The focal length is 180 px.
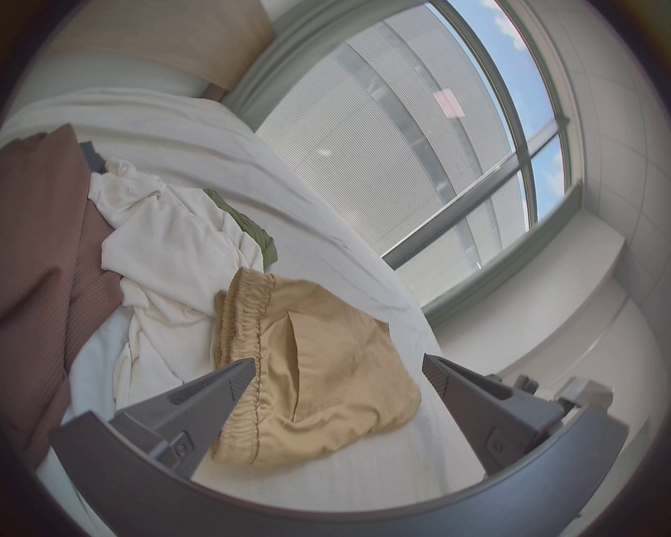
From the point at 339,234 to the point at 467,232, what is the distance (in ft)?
4.03

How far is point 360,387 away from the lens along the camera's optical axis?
260 mm

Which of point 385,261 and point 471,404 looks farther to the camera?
point 385,261

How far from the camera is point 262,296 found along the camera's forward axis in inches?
5.80

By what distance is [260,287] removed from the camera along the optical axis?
0.478 ft

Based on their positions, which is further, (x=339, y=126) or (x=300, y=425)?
(x=339, y=126)

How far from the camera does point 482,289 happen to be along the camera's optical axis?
61.03 inches

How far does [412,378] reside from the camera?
431mm

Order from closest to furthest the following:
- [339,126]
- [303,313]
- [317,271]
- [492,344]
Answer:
[303,313]
[317,271]
[339,126]
[492,344]

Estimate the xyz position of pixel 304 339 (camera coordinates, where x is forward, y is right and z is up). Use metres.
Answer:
(0.194, -0.034, -0.079)

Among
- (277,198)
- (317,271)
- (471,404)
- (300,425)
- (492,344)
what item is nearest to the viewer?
(471,404)

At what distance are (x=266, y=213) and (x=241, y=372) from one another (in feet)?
1.24

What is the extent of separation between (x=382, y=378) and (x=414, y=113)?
55.49 inches

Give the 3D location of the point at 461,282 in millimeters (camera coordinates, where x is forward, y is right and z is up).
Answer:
(1570, 1251, -133)

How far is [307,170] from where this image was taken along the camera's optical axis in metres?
1.06

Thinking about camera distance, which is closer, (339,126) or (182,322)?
(182,322)

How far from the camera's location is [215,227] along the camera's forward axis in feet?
0.67

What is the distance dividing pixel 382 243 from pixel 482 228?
926 mm

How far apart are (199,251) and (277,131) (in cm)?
113.3

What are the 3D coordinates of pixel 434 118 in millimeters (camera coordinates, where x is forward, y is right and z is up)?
(897, 669, 1009)

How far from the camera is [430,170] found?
3.656ft

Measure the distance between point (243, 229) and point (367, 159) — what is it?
1.10m

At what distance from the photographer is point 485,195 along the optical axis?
1.08m
